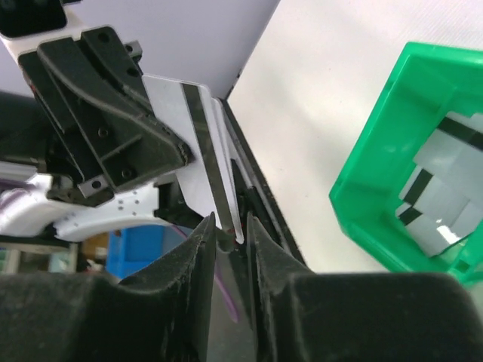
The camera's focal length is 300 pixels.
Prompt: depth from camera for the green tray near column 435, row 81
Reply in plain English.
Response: The green tray near column 435, row 81 appears at a camera distance of 24.4 centimeters.

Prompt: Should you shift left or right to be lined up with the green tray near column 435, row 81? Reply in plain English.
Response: Measured against the claw, the green tray near column 435, row 81 lies right.

